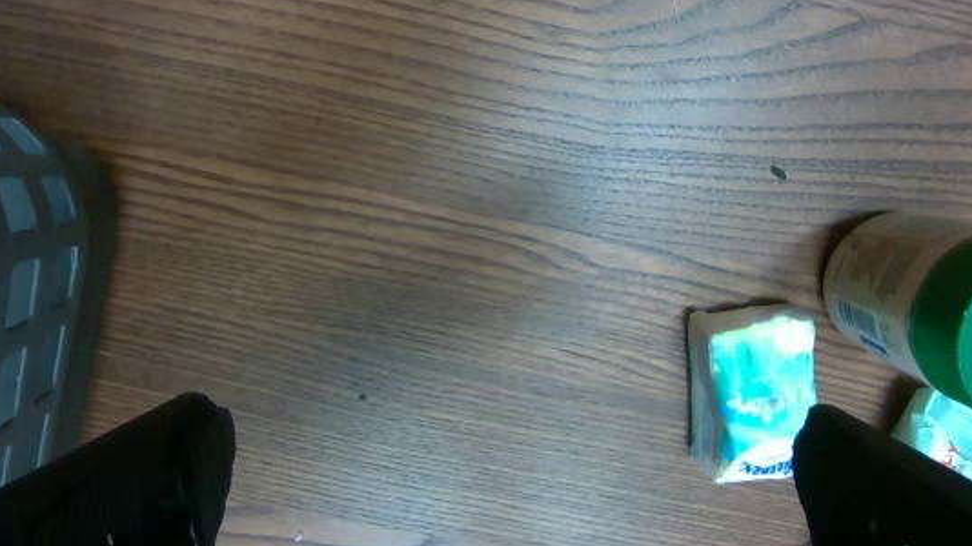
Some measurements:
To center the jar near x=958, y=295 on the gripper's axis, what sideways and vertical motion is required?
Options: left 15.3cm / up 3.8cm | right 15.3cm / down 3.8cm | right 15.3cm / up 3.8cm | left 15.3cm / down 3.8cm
right 15.3cm / down 3.8cm
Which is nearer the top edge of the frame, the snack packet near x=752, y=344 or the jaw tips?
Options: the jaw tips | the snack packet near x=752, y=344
the snack packet near x=752, y=344
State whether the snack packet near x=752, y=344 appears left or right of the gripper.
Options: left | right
right
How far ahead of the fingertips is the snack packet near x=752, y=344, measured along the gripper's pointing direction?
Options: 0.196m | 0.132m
0.132m
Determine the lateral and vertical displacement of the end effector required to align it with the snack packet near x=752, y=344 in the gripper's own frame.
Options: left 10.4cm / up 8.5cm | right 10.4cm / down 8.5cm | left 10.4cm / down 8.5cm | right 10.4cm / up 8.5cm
right 10.4cm / down 8.5cm
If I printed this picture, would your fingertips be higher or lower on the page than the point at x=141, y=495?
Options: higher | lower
higher
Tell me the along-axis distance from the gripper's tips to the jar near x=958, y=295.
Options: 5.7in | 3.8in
3.8in
